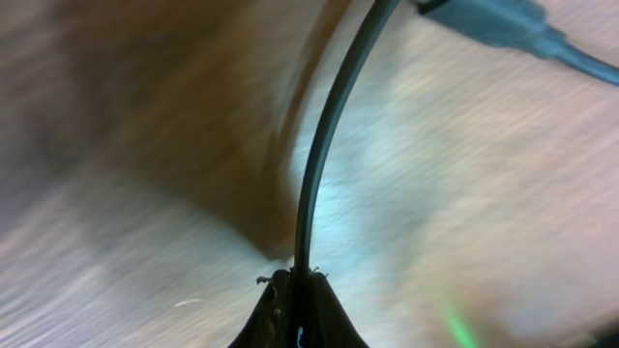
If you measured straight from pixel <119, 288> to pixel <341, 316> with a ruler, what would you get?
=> They're about 7.4 centimetres apart.
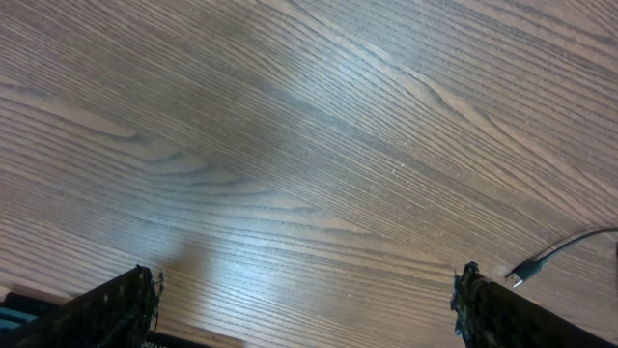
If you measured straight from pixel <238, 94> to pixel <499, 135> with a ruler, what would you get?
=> They're about 26.8 centimetres apart.
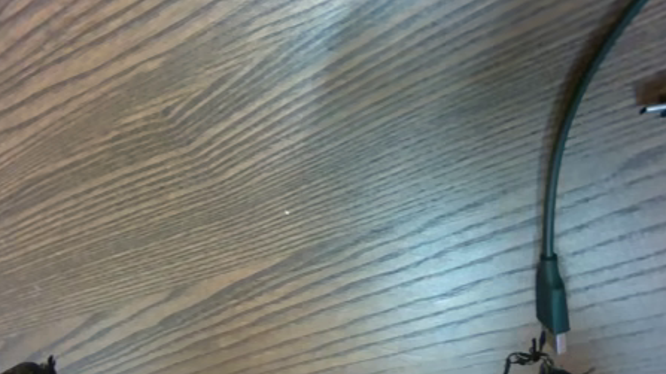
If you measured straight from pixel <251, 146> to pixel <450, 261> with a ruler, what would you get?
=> They're about 10.5 centimetres apart.
